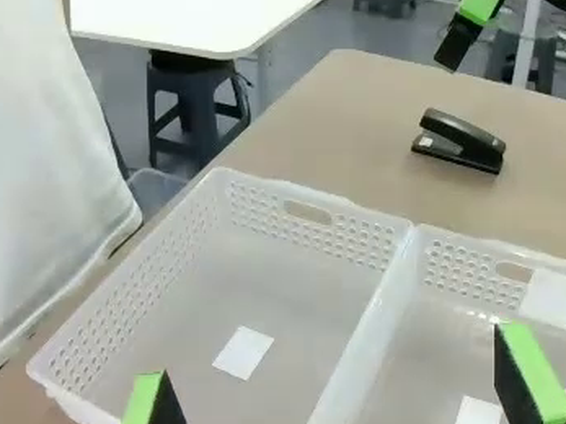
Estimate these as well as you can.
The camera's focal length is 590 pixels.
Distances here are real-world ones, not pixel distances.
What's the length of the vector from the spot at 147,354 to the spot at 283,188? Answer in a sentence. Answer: They're about 8.0in apart.
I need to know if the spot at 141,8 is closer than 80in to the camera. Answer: yes
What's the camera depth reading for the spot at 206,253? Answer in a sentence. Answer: I'd estimate 23.8in.
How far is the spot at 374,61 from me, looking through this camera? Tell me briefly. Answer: Roughly 37.9in.
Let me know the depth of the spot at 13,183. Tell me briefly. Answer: Close to 22.5in.
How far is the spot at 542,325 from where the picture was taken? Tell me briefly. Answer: Maybe 20.3in.
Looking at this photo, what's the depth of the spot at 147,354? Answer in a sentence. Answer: It's roughly 20.0in from the lens.
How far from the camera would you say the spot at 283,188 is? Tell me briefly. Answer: Close to 22.6in.
